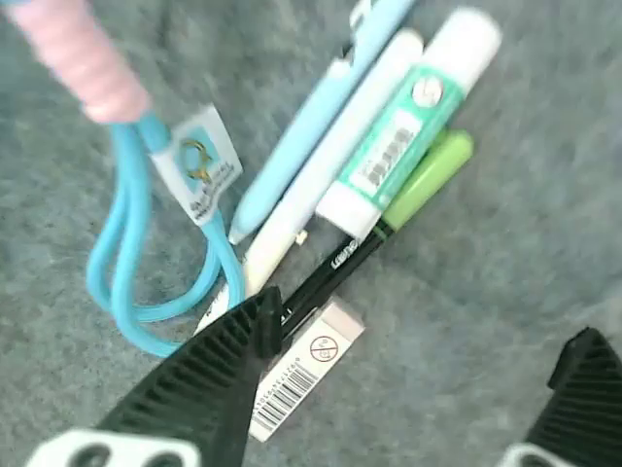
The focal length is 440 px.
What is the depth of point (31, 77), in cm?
15.1
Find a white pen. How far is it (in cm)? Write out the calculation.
Location: (293, 213)
Edges: (246, 281), (416, 33)
Apparent size = √((416 - 246)² + (281 - 33)²) = 301 px
True size ≈ 10.2 cm
Distance = focal length · true size / apparent size = 440 · 10.2 / 301 = 14.9 cm
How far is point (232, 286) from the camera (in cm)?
15.3
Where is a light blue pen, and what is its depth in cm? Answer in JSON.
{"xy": [374, 23], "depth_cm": 14.6}
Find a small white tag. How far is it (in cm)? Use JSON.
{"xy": [199, 165], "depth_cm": 13.5}
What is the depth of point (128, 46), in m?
0.151
